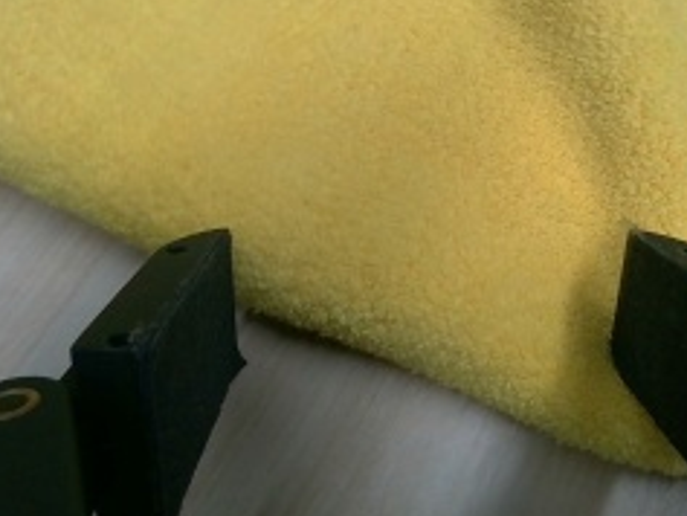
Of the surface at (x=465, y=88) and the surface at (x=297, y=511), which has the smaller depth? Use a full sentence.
Between the surface at (x=297, y=511) and the surface at (x=465, y=88), the nearer to the camera turns out to be the surface at (x=297, y=511).
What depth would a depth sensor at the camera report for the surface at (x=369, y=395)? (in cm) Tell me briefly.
The surface at (x=369, y=395) is at a depth of 10.5 cm.
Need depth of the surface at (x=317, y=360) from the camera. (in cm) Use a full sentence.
The range from the camera to the surface at (x=317, y=360) is 10.7 cm.
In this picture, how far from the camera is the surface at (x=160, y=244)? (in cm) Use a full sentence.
The estimated depth of the surface at (x=160, y=244) from the camera is 9.9 cm.
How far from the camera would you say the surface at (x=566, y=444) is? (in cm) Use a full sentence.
Along the camera's viewing axis, the surface at (x=566, y=444) is 10.3 cm out.
